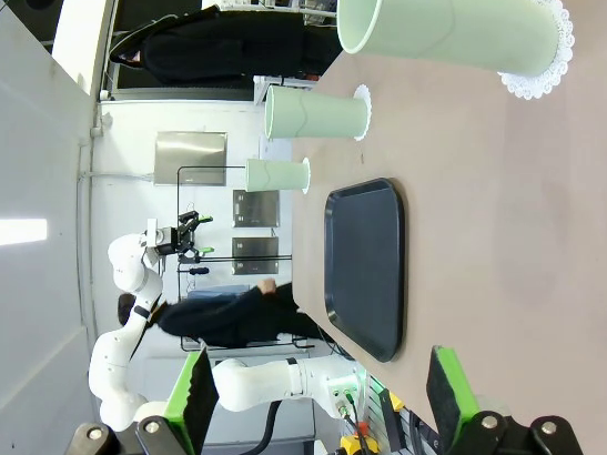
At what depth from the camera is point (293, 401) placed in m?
4.379

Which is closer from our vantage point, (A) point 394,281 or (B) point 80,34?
(A) point 394,281

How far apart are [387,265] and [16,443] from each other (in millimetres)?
3071

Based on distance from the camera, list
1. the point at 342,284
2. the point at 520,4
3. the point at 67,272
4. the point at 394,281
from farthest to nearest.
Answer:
1. the point at 67,272
2. the point at 342,284
3. the point at 394,281
4. the point at 520,4

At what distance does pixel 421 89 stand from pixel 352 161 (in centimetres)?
26.4

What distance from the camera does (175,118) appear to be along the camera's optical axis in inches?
170.38

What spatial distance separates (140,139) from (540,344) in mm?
4576

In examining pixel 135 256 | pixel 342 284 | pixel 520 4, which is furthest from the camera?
pixel 135 256

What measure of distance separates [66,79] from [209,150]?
1.775 meters

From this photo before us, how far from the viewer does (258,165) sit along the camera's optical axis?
1015mm

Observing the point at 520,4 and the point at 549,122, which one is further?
the point at 549,122

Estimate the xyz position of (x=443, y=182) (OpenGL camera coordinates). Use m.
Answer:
(0.154, 0.051, -0.427)

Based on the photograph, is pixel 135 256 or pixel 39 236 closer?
pixel 135 256

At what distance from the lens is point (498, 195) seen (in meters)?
0.334

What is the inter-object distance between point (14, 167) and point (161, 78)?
4.453 feet

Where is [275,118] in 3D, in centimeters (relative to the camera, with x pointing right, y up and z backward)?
(-4.3, 16.8, -60.2)

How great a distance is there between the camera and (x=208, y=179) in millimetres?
4362

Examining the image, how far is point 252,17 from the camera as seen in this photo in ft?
7.182

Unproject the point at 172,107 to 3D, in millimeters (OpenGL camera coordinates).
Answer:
(-1500, 1386, -4328)

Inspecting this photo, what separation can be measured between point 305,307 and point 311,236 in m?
0.199

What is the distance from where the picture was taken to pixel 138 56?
2298mm

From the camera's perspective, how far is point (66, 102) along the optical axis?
3296 millimetres

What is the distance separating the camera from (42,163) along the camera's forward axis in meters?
2.950
